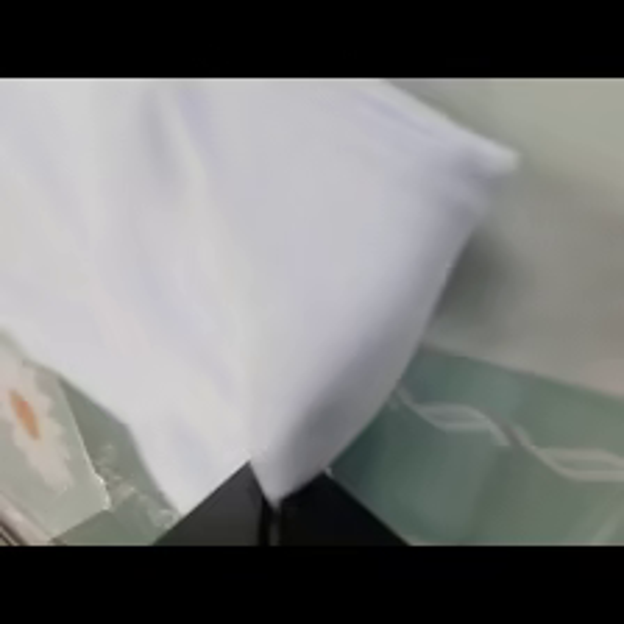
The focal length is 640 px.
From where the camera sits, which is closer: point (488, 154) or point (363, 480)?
point (488, 154)

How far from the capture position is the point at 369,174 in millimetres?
150

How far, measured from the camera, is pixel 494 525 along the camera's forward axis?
181mm

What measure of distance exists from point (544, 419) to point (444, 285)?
0.134 feet

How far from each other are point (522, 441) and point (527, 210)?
2.38 inches

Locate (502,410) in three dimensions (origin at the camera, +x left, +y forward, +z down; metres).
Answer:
(-0.059, 0.164, 0.016)

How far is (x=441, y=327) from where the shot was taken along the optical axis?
0.17 metres

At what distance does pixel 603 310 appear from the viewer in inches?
5.31

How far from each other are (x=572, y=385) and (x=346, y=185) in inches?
2.78

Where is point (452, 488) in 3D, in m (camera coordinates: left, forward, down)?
(-0.053, 0.187, 0.042)

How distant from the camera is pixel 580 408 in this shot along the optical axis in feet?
0.49

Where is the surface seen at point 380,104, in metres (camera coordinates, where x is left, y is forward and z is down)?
(-0.024, 0.139, -0.053)

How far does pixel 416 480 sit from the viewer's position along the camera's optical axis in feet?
0.65

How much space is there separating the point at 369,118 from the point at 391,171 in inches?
0.50

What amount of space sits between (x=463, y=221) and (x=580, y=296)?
0.098 feet

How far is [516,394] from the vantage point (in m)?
0.16

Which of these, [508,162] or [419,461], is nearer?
[508,162]

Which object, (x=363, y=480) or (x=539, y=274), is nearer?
(x=539, y=274)

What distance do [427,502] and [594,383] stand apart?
0.07m

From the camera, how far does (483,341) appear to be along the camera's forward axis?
160 mm

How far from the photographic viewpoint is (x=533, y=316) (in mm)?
147
